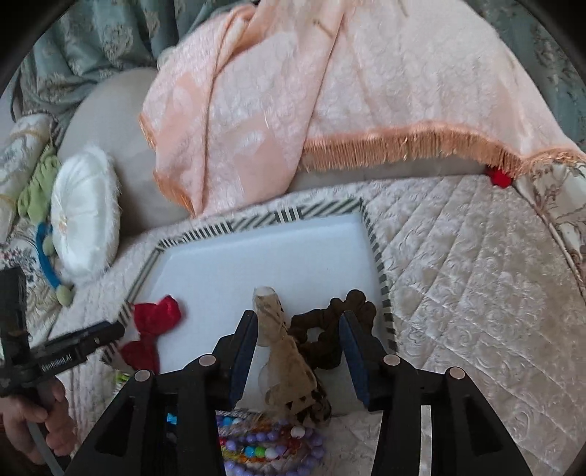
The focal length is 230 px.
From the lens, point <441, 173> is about 324 mm away.
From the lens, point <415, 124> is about 253 mm away.
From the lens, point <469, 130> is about 233 mm away.
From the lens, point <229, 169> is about 371 mm away.
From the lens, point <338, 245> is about 261 mm away.
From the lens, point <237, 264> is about 289 mm away.
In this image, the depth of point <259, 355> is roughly 194 mm.
